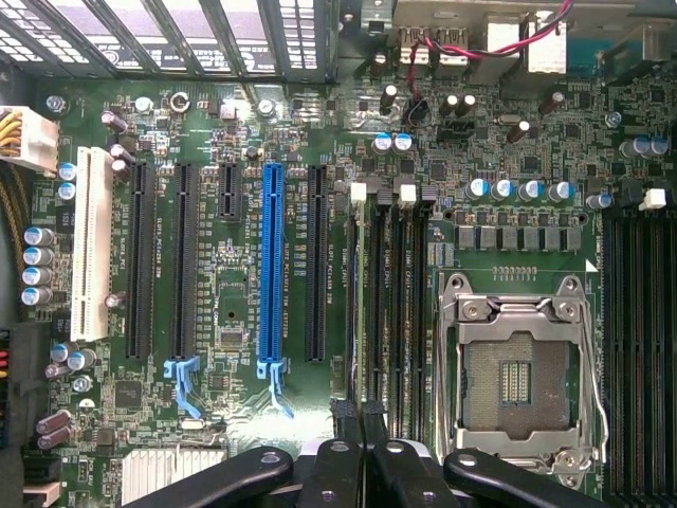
### Give me the depth of the surface at 509,483.
A) 20 millimetres
B) 10 millimetres
C) 84 millimetres
D) 41 millimetres
C) 84 millimetres

### Give me the depth of the surface at 607,261.
A) 202 millimetres
B) 325 millimetres
A) 202 millimetres

### Give me the depth of the surface at 328,41.
A) 105 millimetres
B) 166 millimetres
B) 166 millimetres

